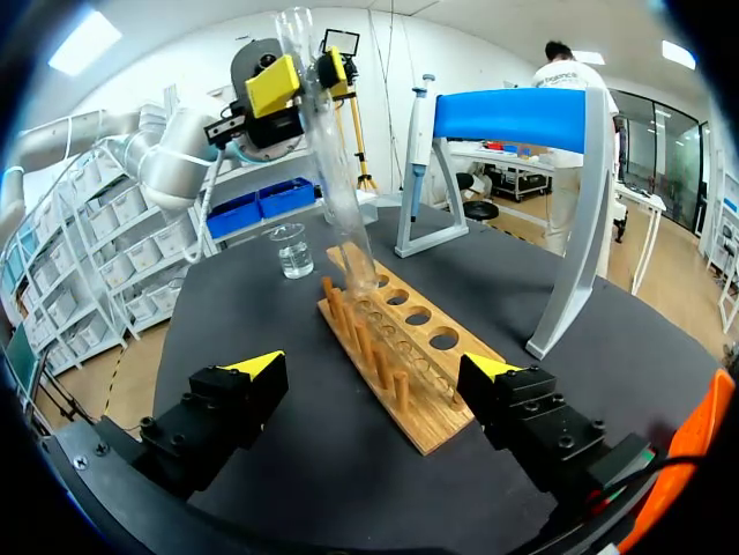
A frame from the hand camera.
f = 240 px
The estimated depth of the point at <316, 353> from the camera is 27.2 centimeters.
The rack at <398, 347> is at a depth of 24.8 centimeters.
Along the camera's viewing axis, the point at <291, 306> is 35.6 centimeters out.
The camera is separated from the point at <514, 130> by 19.6 centimeters.
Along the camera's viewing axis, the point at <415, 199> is 35.2 centimeters out.
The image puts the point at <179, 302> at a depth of 41.4 centimeters.
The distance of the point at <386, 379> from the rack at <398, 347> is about 5.4 centimeters.
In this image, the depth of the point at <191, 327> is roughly 33.6 centimeters.
